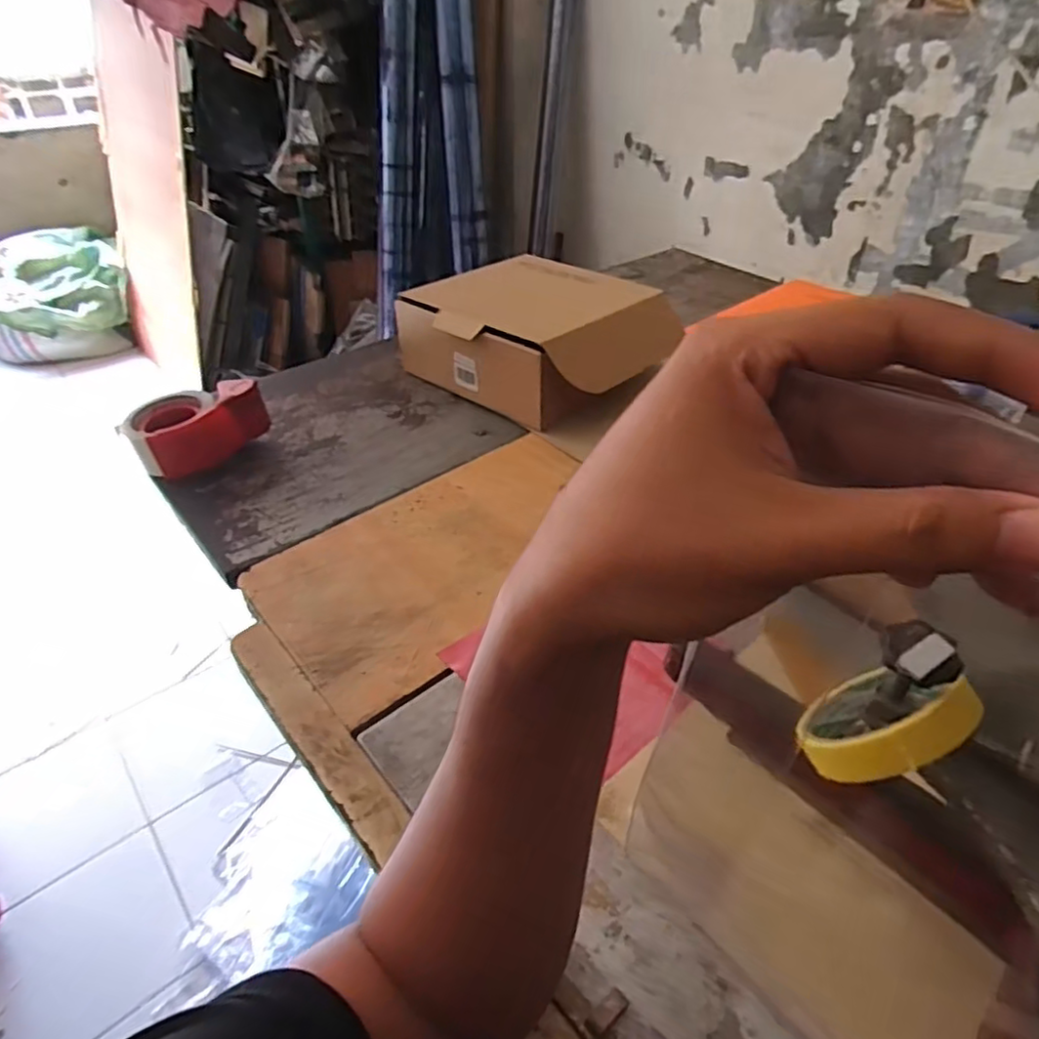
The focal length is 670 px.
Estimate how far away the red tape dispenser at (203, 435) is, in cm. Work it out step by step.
Edges: (134, 451), (266, 406)
Actual size ≈ 15.7 cm
Apparent size = √((266 − 134)² + (451 − 406)²) = 139 px
Depth = focal length × actual size ÷ apparent size = 670 × 15.7 ÷ 139 = 75.7 cm
